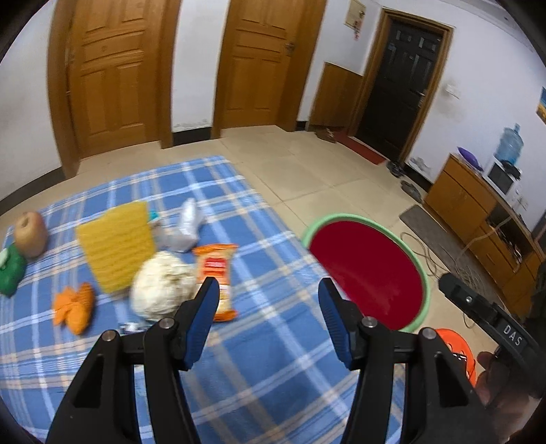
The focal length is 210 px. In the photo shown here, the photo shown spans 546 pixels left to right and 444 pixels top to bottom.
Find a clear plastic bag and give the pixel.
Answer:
[185, 224]

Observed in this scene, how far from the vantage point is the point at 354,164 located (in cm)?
192.8

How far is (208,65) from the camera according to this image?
1240mm

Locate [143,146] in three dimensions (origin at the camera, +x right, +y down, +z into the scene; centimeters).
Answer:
(-111.3, -65.4, 149.9)

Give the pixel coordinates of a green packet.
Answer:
(9, 271)

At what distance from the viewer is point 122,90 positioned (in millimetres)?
1120

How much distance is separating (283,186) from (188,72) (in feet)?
3.723

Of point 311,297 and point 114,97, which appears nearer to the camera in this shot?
point 311,297

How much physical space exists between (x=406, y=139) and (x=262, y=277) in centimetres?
262.4

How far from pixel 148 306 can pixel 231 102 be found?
2.082m

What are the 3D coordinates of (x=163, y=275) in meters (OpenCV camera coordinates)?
(-0.094, 0.046, 0.160)

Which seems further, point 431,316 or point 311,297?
point 431,316

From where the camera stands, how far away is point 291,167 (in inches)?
63.08

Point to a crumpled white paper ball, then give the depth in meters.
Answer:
(163, 285), 0.155 meters

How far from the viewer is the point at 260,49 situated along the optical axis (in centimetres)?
151.6

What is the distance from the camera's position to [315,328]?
0.205 metres

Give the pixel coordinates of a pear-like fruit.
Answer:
(30, 233)

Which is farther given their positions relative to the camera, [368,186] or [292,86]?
[292,86]

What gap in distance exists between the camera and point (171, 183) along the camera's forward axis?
0.336 m

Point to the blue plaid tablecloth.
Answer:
(260, 361)

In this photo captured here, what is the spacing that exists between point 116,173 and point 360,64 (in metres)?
2.857

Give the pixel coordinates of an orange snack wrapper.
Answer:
(216, 274)

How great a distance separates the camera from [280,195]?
4.303ft
